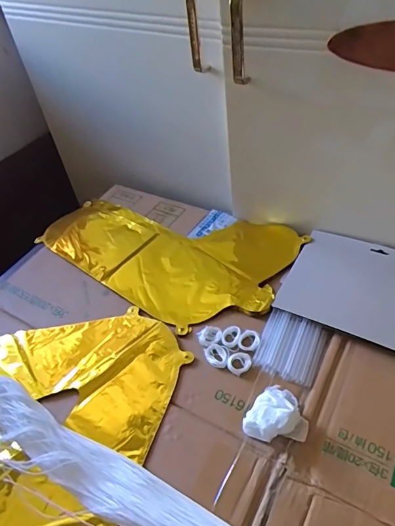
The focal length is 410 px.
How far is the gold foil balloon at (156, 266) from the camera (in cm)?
63.5
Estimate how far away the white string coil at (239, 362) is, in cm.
47.4
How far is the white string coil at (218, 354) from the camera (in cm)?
48.4
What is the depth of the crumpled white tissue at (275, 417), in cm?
41.7
